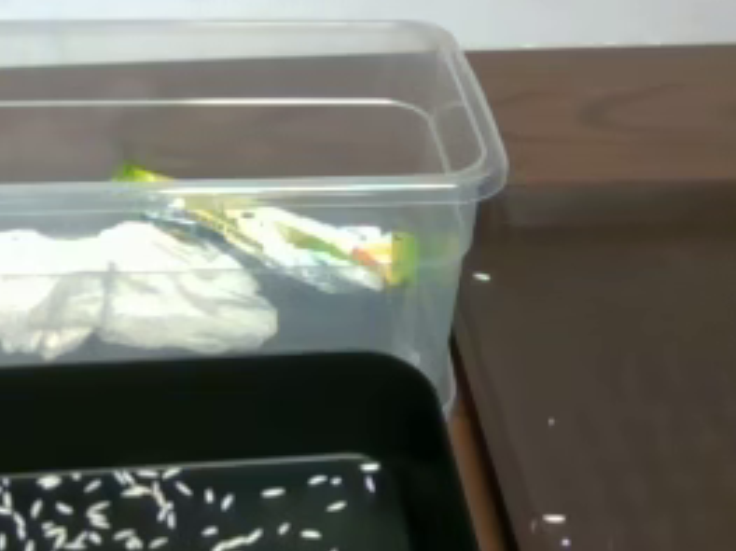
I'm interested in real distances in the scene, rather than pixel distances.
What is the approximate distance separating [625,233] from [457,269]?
0.179 meters

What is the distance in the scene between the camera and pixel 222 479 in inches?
11.92

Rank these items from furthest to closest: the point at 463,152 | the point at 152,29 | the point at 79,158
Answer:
the point at 79,158 > the point at 152,29 > the point at 463,152

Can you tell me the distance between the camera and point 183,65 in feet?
1.220

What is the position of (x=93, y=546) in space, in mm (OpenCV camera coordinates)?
(-86, 85, 278)

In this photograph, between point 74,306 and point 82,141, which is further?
point 82,141

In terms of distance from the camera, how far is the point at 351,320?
297 mm

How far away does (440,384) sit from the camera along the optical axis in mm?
331

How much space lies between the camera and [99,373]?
0.940ft

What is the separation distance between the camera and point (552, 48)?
0.635 meters

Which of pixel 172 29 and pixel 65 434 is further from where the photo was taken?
pixel 172 29

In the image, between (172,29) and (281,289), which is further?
(172,29)

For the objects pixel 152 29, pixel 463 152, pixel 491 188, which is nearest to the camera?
pixel 491 188

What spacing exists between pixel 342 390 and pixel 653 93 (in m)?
0.371

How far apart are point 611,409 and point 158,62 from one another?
225 millimetres

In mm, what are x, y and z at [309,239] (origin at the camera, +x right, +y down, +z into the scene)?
(-18, -11, 281)

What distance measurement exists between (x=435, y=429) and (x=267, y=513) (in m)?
0.062

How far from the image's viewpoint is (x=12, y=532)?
281 mm

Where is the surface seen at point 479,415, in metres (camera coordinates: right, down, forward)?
(0.041, 0.052, 0.337)

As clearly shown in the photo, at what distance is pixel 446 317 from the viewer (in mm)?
307

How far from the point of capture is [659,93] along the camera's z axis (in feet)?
1.911

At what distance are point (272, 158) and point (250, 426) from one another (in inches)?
5.42

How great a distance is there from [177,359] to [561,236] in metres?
0.217
